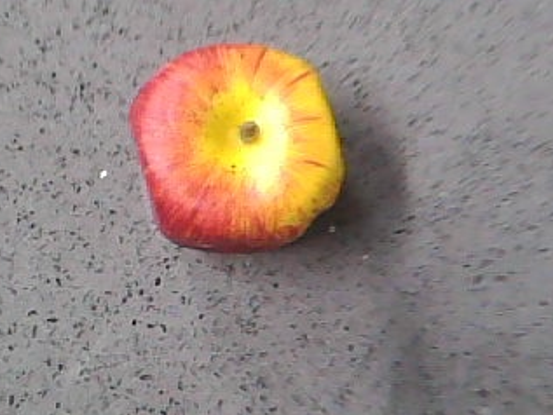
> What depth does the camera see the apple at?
0.256 m
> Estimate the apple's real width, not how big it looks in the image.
0.058 m
